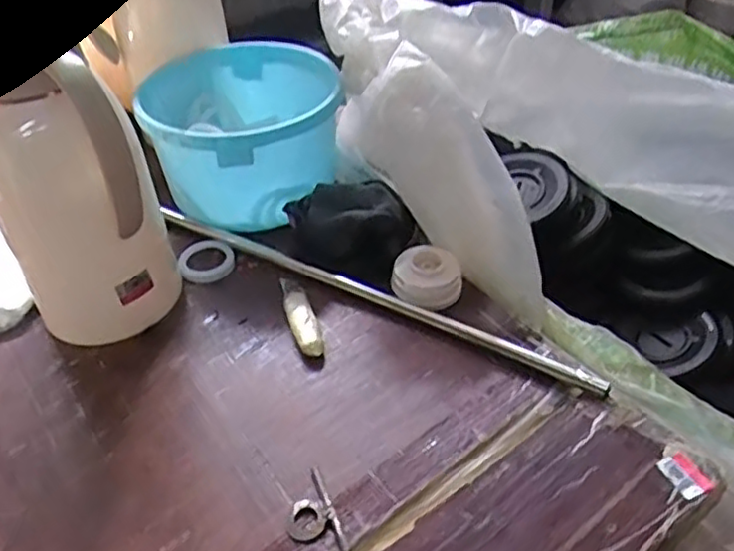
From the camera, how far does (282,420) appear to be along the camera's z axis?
56.8 cm

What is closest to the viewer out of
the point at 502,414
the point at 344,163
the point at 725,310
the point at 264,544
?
the point at 264,544

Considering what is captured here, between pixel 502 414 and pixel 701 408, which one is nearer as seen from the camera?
pixel 502 414

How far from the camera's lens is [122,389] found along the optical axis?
1.986 ft

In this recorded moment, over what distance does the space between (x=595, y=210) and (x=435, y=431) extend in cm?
49.9

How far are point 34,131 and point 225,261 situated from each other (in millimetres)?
243

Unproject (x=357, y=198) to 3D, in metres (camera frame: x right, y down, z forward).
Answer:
(-0.010, -0.080, 0.710)

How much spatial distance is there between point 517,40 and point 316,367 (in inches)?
16.29

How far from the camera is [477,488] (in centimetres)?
51.8

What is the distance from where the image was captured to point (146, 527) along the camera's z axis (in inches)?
19.80

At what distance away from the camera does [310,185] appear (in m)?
0.76

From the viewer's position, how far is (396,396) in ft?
1.94

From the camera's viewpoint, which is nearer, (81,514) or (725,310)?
(81,514)

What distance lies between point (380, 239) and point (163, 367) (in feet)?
0.87

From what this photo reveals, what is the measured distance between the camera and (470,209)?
682mm

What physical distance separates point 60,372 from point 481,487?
38.8 centimetres

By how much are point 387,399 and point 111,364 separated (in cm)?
25.6

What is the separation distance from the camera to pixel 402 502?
1.691ft

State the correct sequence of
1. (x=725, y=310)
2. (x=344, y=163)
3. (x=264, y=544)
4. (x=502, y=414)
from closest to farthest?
(x=264, y=544), (x=502, y=414), (x=344, y=163), (x=725, y=310)

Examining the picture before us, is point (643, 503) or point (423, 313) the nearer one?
point (643, 503)

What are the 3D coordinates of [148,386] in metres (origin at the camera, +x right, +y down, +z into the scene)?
(-0.195, 0.099, 0.609)

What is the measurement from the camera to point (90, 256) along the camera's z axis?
589 millimetres

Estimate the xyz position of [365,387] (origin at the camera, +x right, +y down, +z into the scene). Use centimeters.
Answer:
(-0.1, 9.8, 59.9)
